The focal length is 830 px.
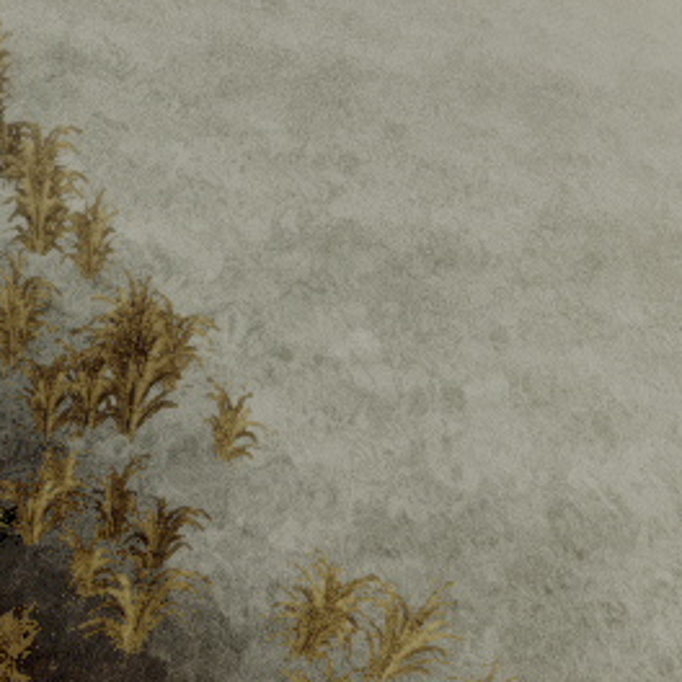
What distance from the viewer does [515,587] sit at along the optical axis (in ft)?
32.4

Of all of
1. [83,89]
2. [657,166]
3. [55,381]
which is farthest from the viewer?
[657,166]

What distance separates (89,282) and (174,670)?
521 centimetres

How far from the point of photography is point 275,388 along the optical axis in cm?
1106

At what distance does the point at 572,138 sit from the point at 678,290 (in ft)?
14.1

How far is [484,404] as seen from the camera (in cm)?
1156

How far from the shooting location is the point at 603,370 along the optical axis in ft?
40.8

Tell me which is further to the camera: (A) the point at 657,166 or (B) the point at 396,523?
(A) the point at 657,166

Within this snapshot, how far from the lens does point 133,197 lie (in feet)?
42.0

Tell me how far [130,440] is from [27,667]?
2.62 meters

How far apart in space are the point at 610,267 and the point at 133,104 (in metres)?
8.63

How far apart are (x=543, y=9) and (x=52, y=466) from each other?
17.3 m

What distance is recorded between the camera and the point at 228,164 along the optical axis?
541 inches

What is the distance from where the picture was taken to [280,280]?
485 inches

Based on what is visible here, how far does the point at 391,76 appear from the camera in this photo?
1649cm

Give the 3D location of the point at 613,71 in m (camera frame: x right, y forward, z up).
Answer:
(6.63, 18.88, 6.58)

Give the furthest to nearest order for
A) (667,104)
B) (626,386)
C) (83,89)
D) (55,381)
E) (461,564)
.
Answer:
1. (667,104)
2. (83,89)
3. (626,386)
4. (461,564)
5. (55,381)

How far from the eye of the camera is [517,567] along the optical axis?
1005cm

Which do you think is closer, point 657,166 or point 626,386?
point 626,386

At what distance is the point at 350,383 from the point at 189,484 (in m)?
2.53

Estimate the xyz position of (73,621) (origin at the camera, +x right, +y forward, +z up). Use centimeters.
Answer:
(-250, 873, -266)

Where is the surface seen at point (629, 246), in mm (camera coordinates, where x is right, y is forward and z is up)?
(5339, 14550, 1756)

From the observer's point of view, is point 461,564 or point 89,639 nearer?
point 89,639
